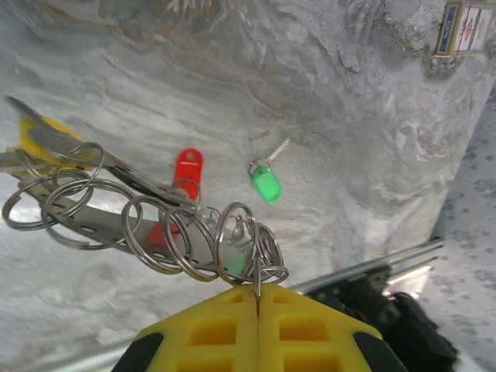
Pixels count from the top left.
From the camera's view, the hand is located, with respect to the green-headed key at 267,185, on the left.
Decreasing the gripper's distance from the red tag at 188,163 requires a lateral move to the left.
